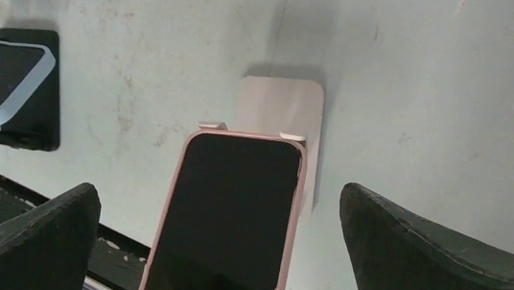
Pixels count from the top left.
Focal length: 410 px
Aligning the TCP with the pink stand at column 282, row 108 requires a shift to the right.
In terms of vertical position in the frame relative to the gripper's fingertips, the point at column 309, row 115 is further up.
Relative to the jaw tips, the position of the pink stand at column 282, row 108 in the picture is higher.
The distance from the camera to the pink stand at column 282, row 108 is 30.9 centimetres.
